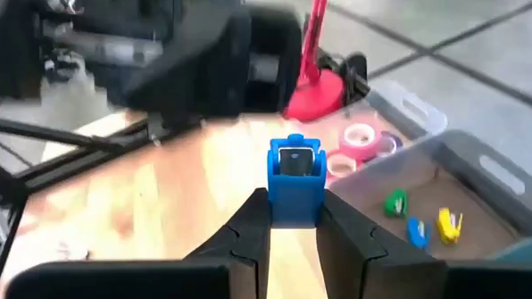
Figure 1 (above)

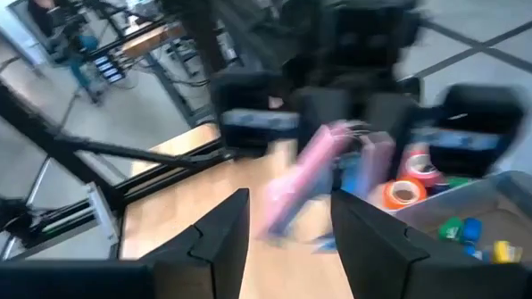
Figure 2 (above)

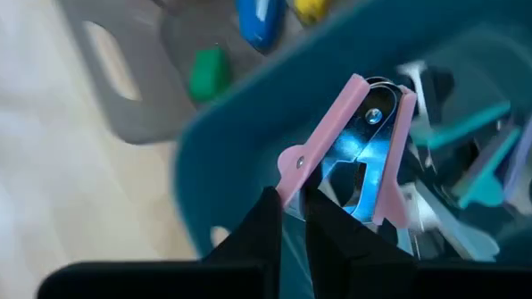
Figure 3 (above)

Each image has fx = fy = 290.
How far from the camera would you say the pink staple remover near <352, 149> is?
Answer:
4.0 in.
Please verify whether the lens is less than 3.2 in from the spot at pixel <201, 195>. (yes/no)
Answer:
No.
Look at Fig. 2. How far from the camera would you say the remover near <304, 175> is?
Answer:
4.1 in.
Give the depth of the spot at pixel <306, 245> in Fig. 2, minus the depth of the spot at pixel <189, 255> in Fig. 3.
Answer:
11.2 in.
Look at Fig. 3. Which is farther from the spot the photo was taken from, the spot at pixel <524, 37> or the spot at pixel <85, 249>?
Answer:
The spot at pixel <85, 249>.
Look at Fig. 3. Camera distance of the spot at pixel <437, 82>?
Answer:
6.1 in.
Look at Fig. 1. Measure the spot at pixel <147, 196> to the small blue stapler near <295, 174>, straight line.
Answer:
19.6 in.
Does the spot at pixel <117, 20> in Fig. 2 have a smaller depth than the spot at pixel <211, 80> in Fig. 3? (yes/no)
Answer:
No.
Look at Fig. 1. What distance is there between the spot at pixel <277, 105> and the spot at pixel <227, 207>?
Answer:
13.0 in.
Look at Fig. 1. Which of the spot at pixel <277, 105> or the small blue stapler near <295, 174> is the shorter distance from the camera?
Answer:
The small blue stapler near <295, 174>.
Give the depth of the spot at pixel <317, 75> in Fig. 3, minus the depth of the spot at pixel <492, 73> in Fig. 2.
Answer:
-65.4 in.
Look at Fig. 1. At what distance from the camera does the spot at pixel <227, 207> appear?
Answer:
18.4 in.
